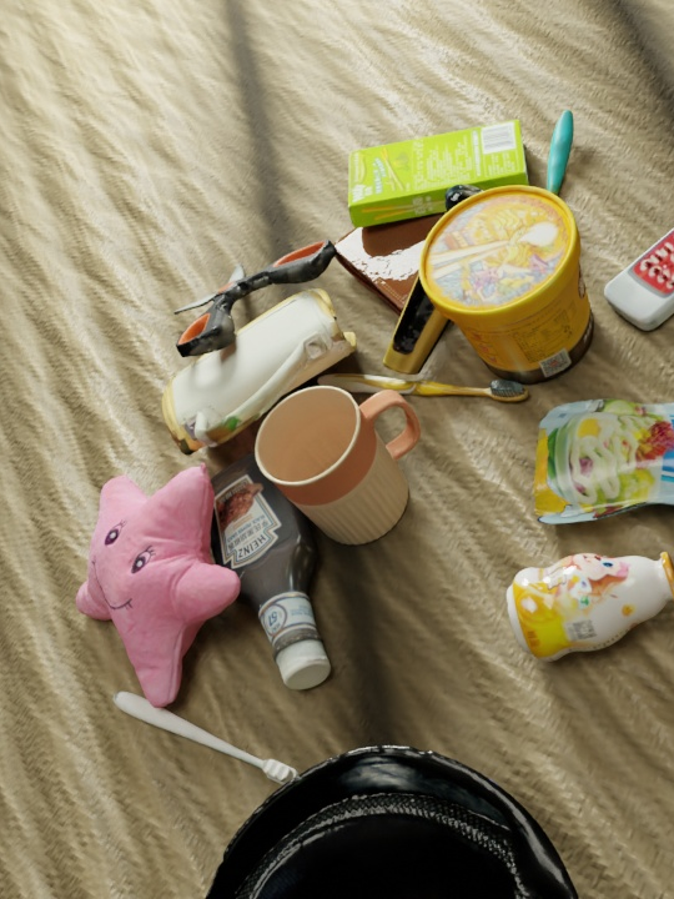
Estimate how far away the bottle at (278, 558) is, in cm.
87.8
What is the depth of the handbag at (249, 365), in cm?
91.5
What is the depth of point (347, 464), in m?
0.820
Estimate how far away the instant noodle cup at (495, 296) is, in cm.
86.9
